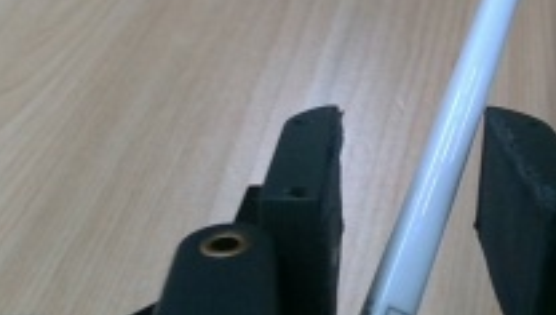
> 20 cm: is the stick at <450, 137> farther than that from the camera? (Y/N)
N.
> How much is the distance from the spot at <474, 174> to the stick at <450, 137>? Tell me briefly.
approx 10.4 cm
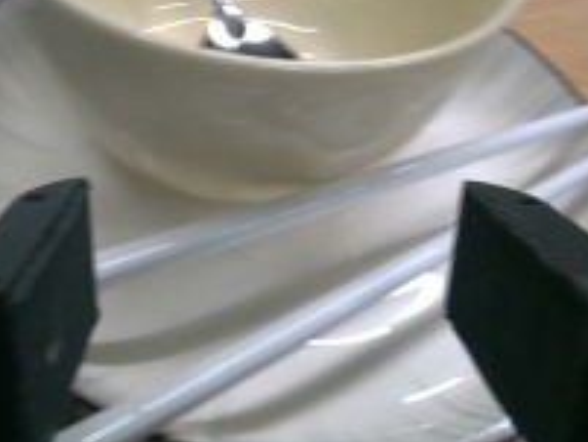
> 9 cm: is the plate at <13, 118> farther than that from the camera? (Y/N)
Y.
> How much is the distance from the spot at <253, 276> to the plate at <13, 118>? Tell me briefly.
approx 7.9 cm
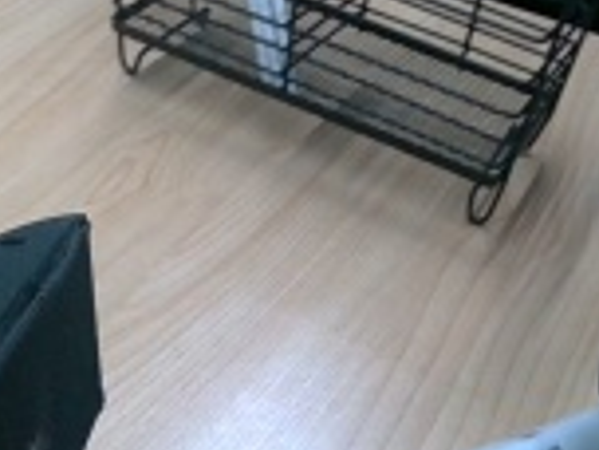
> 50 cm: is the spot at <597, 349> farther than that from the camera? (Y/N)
N.
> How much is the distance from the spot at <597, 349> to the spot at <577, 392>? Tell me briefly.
approx 2.5 cm
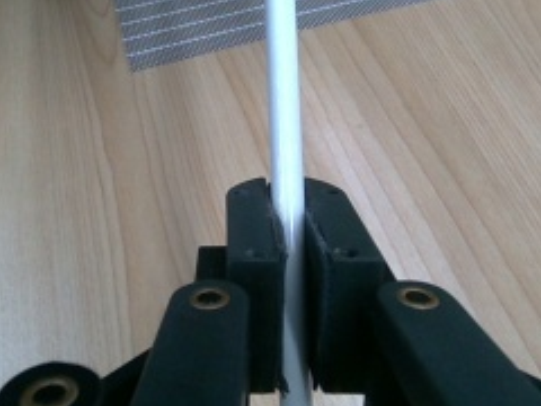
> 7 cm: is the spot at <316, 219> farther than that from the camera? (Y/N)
Y.
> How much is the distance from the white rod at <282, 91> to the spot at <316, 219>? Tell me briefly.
approx 2.6 cm
